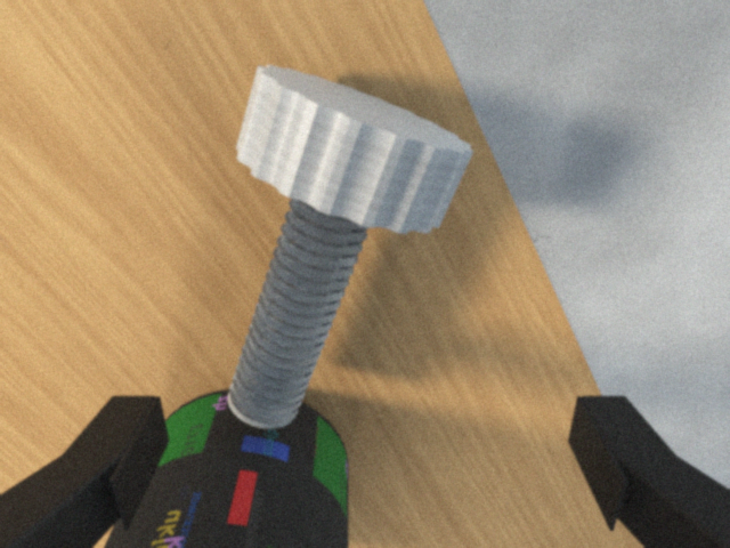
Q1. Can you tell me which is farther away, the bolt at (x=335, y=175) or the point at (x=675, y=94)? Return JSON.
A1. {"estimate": "point at (x=675, y=94)"}

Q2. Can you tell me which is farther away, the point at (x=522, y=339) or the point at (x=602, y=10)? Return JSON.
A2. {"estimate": "point at (x=522, y=339)"}

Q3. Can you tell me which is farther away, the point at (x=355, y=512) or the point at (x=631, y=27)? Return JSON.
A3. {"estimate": "point at (x=355, y=512)"}

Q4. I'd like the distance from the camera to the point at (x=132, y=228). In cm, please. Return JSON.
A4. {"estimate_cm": 14.8}

